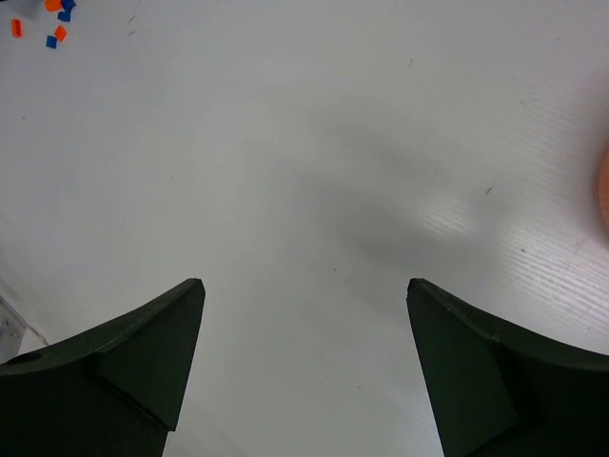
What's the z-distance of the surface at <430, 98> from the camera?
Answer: Approximately 33.1 cm.
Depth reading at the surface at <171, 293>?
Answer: I'd estimate 12.6 cm.
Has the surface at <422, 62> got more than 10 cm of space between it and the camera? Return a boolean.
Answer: True
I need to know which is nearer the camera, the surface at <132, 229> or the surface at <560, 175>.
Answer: Should be the surface at <560, 175>.
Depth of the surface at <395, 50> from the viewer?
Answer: About 34.2 cm from the camera.
